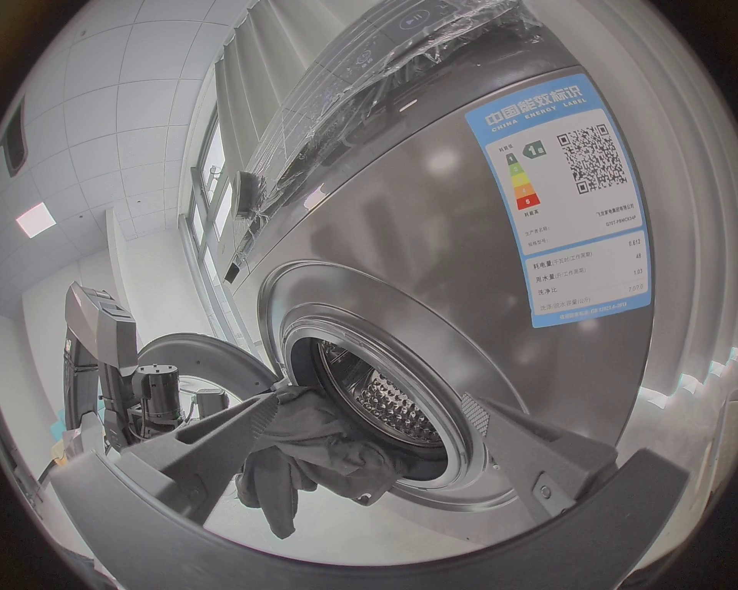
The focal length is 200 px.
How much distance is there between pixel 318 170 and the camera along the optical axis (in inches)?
4.92

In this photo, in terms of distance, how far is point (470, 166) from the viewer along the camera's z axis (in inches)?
3.01

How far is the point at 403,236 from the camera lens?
11.1cm

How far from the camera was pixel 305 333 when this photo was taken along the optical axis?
0.240 metres

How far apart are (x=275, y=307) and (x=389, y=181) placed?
244mm

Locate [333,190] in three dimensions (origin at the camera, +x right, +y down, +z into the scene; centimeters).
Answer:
(-2.5, -7.2, 12.7)

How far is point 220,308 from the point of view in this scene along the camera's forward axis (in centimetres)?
297.8

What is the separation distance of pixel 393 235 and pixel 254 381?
391 mm

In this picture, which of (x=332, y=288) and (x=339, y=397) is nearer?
(x=332, y=288)

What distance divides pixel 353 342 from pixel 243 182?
0.710ft

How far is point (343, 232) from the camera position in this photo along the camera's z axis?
0.137 metres

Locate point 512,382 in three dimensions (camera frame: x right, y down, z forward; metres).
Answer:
(0.088, 0.054, 0.100)

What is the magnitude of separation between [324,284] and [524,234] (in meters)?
0.154

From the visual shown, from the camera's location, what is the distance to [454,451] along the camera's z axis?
156 millimetres

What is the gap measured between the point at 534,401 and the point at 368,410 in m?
0.396

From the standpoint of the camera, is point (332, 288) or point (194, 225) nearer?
point (332, 288)

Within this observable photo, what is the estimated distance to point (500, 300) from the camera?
91 millimetres

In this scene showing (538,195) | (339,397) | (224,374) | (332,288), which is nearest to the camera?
(538,195)

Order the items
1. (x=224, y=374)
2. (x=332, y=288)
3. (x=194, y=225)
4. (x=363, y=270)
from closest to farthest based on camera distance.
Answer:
(x=363, y=270), (x=332, y=288), (x=224, y=374), (x=194, y=225)

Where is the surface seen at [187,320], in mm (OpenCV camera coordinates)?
(-3141, 442, 2685)

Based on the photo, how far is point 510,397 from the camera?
4.14 inches

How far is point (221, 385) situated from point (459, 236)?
1.532ft

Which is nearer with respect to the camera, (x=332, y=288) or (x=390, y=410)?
(x=332, y=288)
